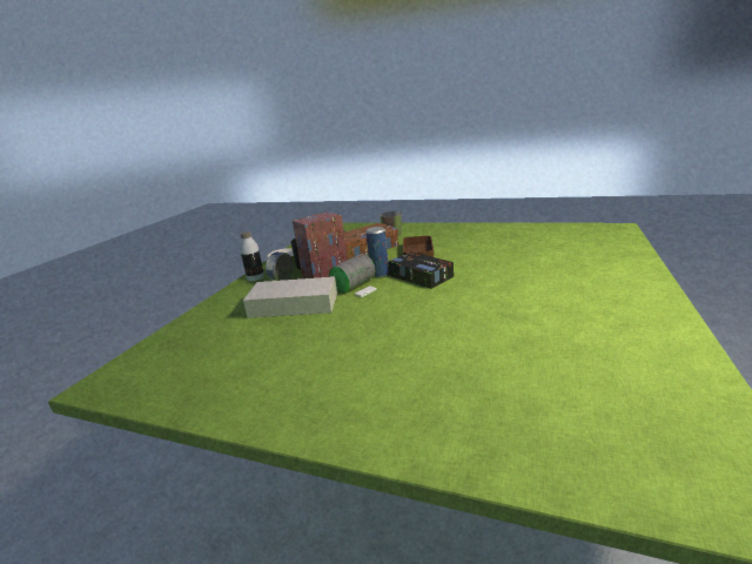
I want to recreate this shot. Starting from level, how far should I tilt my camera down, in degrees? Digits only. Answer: 23
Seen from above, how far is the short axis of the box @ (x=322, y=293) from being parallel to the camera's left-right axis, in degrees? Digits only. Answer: 85
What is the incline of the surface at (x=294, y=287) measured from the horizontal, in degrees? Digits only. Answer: 0
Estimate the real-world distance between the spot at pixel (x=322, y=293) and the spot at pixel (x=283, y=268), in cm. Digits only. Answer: 25
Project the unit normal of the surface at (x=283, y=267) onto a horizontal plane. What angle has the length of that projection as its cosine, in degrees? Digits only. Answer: 0
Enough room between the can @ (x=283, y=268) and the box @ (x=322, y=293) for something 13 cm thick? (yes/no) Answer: No
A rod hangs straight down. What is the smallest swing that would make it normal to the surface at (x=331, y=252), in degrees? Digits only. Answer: 90
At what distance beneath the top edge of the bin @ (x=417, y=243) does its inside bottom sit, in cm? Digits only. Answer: 3
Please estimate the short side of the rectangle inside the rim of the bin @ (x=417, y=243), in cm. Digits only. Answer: 9
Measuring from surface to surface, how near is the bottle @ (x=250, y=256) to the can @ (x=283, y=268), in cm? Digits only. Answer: 6
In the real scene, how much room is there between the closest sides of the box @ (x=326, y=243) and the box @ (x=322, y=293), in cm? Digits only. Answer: 4
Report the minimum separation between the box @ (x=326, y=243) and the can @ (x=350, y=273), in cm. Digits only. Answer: 2
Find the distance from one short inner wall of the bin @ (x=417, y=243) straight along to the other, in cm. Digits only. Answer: 15
